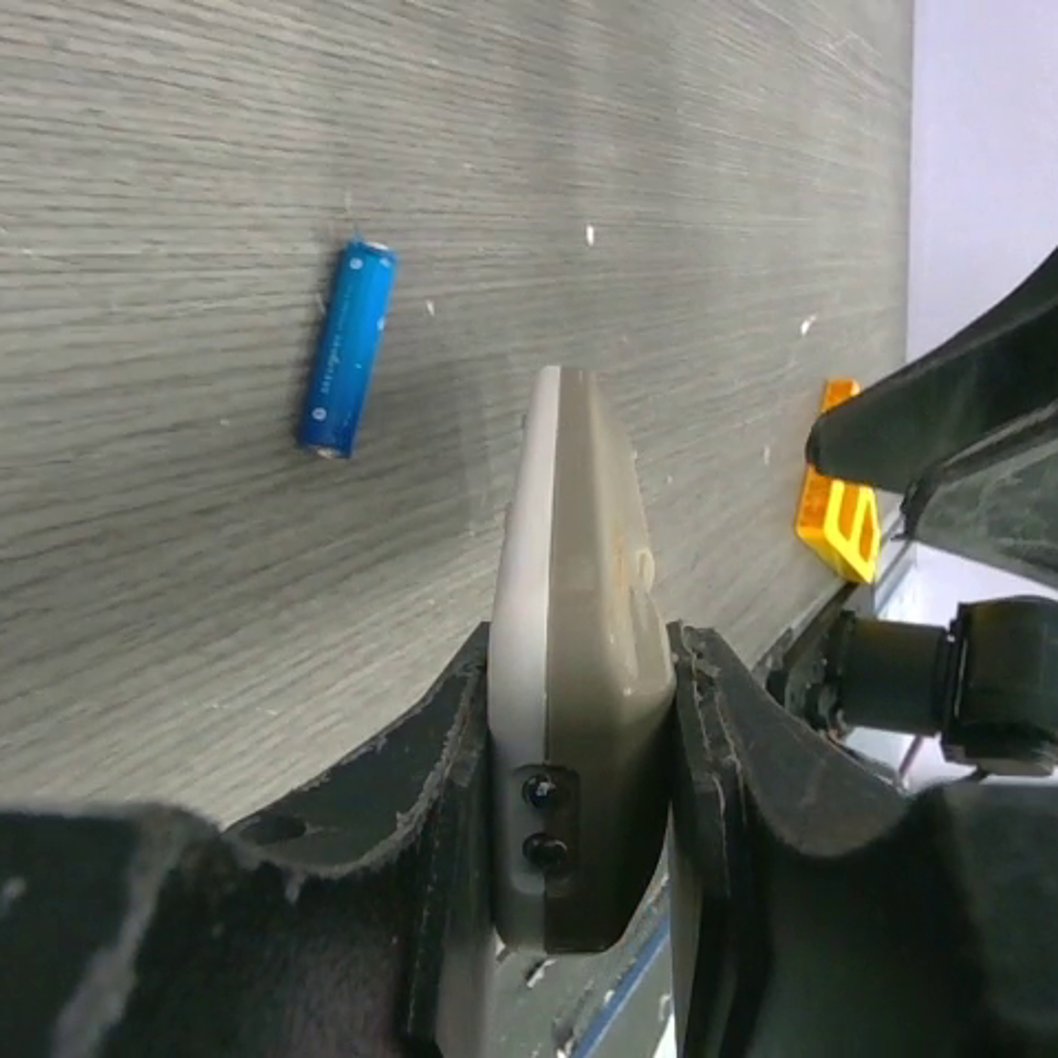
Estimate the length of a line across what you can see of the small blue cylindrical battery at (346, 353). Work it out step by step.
True span ≈ 4.2 cm
Edge pixels: (322, 453), (373, 244)
Apparent span = √((373 − 322)² + (453 − 244)²) = 215 px
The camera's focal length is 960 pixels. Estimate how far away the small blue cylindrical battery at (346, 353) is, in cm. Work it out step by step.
Depth = focal length × true span ÷ apparent span = 960 × 4.2 ÷ 215 = 18.8 cm
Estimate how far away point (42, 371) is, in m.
0.14
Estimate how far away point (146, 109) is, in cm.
14.9
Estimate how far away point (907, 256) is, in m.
0.72
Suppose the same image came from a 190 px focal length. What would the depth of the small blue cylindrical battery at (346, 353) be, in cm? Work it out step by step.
Depth = focal length × true span ÷ apparent span = 190 × 4.2 ÷ 215 = 3.7 cm
